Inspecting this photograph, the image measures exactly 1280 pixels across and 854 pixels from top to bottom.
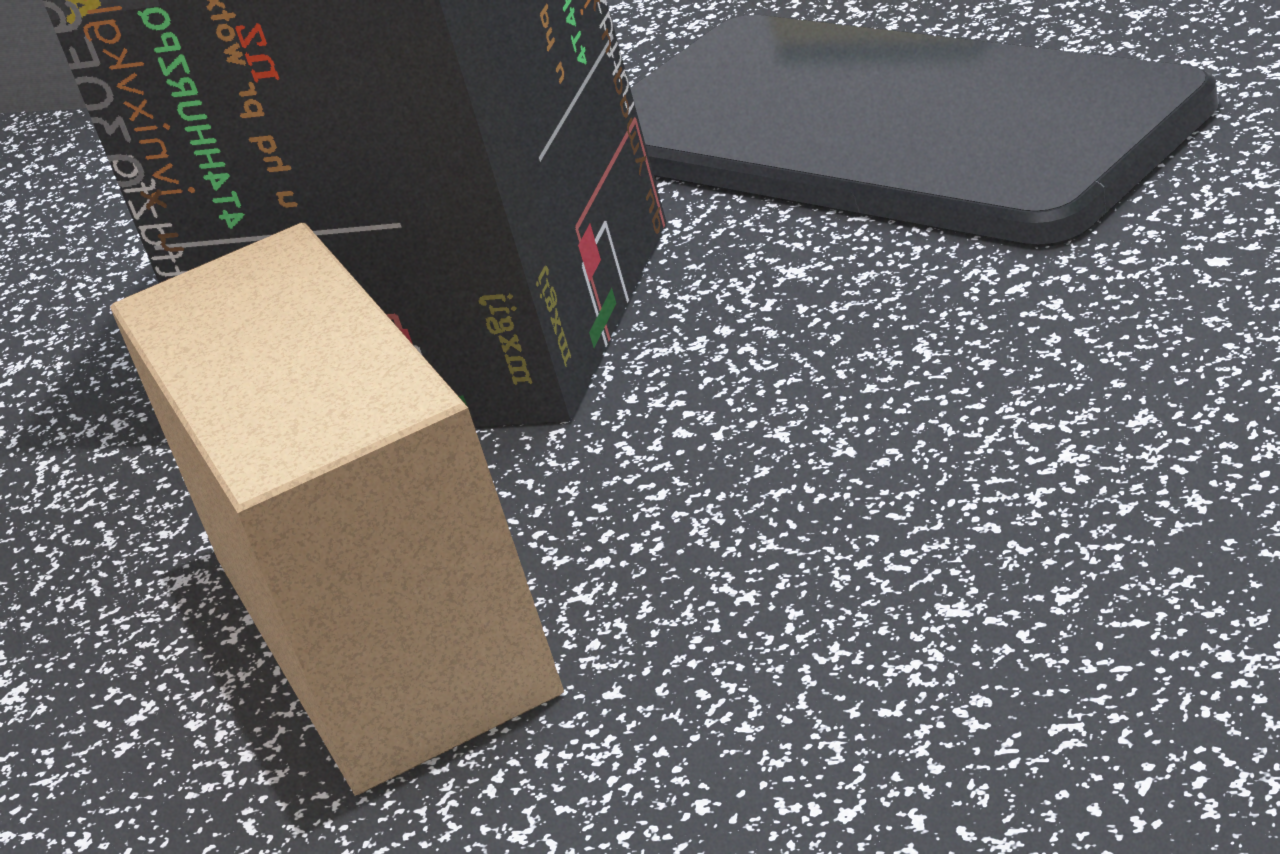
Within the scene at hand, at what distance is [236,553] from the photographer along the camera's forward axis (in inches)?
15.36

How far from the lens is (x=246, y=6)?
0.423 m

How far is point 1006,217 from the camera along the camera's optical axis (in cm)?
47.2

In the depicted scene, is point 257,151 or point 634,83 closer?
point 257,151

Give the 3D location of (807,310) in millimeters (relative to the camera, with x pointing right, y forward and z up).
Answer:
(34, 474, 24)

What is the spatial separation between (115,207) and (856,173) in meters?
0.210

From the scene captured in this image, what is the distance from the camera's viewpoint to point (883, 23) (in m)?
0.582

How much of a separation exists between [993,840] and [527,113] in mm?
179

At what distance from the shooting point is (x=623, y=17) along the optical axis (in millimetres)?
627

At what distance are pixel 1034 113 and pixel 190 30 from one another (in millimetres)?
185

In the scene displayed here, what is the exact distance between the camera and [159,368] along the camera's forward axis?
39.2cm

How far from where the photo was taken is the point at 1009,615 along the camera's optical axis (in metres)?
0.378

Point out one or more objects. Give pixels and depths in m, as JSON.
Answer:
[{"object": "box", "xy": [342, 502], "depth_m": 0.355}]

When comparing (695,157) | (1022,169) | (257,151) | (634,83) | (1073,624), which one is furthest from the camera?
(634,83)

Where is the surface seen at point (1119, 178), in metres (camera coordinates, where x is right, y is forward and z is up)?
(0.098, 0.476, 0.051)

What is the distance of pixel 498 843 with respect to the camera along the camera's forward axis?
0.362m

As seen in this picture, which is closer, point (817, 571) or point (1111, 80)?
point (817, 571)

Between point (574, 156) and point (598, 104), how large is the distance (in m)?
0.020
